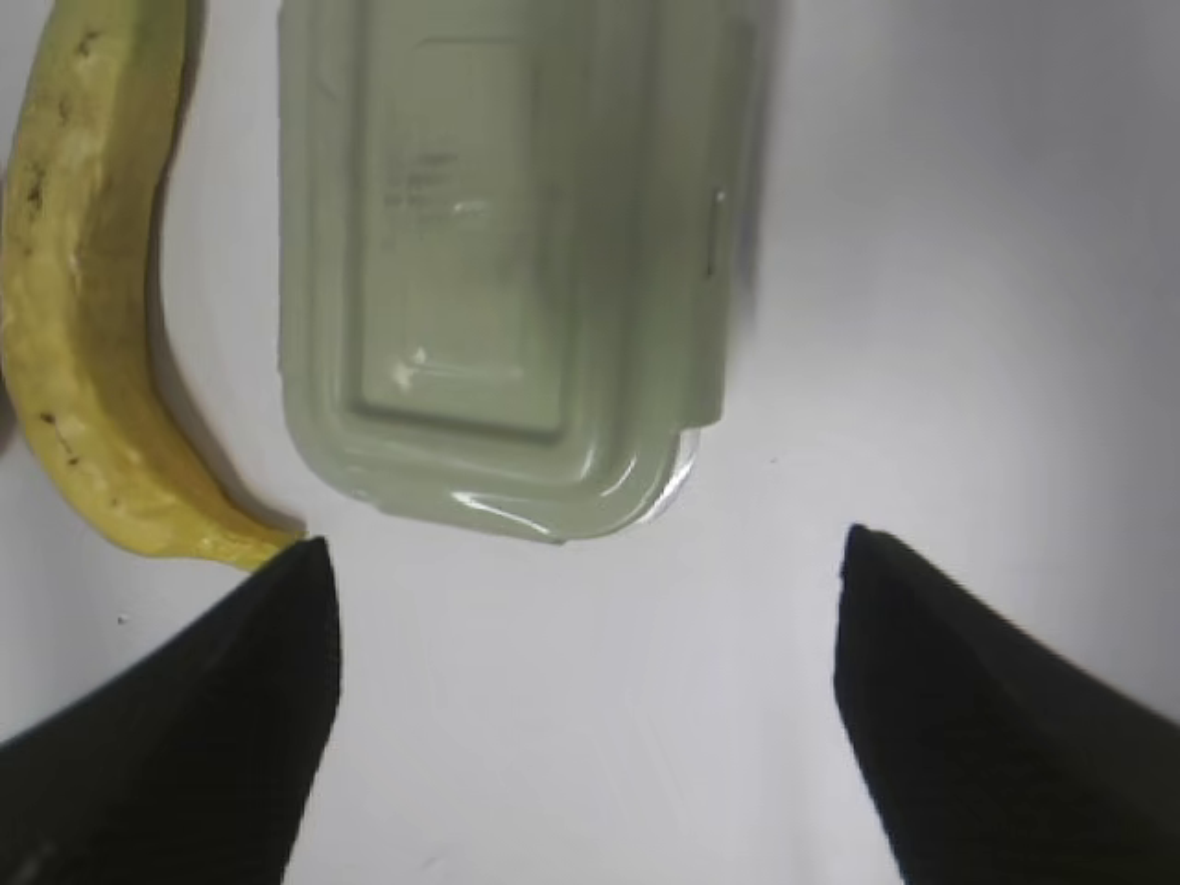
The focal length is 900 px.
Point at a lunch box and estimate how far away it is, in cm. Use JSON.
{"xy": [519, 259], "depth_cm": 19.0}
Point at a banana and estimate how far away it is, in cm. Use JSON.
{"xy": [93, 297], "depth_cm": 27.1}
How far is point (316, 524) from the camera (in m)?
0.294
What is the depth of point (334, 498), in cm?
29.0
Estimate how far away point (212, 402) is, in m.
0.299
